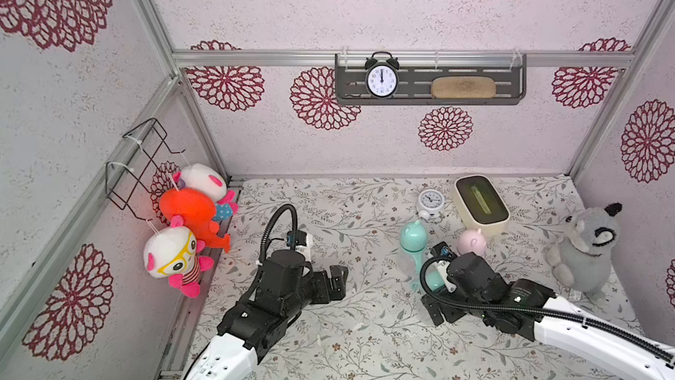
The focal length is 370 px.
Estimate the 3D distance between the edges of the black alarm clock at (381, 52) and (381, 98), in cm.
11.8
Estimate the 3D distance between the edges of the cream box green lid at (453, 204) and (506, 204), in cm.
15.4
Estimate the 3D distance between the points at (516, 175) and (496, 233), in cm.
29.1
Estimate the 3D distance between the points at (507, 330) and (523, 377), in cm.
35.7
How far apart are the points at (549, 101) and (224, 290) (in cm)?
105.5
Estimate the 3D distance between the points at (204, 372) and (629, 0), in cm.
113.7
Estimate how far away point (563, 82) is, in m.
1.028
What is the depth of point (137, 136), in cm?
80.2
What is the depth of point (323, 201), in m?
1.180
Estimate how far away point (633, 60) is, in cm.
94.3
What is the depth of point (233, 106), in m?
1.073
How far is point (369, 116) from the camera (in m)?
1.113
